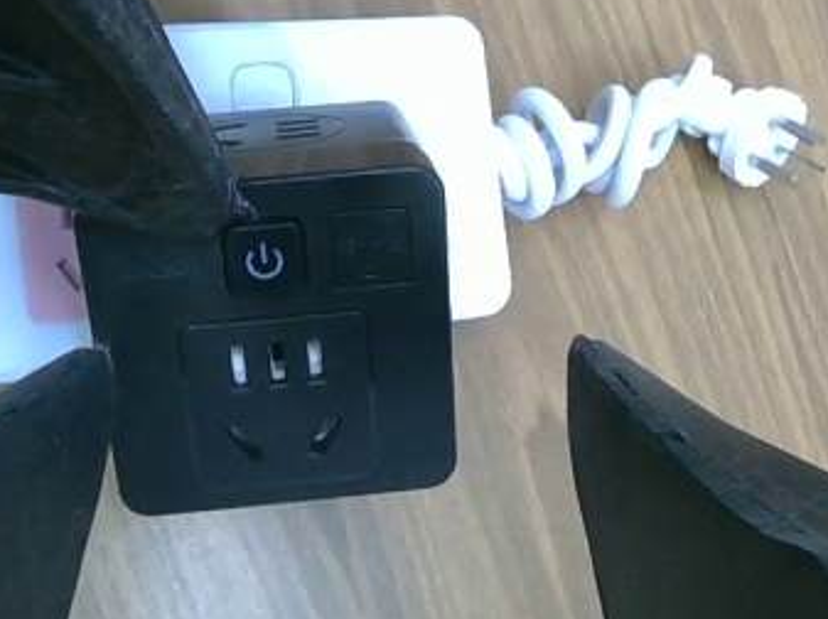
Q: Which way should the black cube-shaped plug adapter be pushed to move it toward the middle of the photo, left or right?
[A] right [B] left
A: A
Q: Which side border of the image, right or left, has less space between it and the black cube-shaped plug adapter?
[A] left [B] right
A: A
